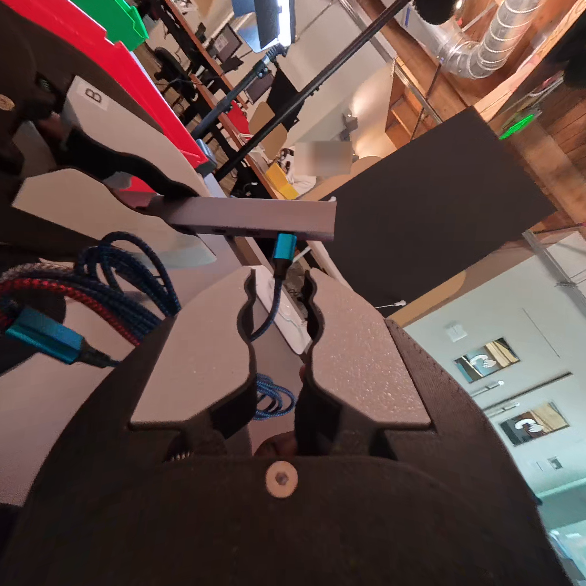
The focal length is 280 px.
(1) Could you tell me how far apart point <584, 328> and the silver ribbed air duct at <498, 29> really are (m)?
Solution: 4.01 m.
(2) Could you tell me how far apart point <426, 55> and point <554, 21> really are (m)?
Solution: 2.12 m.
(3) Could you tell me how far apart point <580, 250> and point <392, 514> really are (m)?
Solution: 5.56 m.
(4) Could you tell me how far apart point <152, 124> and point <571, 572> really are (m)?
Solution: 6.28 m.
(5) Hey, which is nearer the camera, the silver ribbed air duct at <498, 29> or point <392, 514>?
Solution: Point <392, 514>.
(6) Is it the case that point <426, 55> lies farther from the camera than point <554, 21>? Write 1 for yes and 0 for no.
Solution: 1
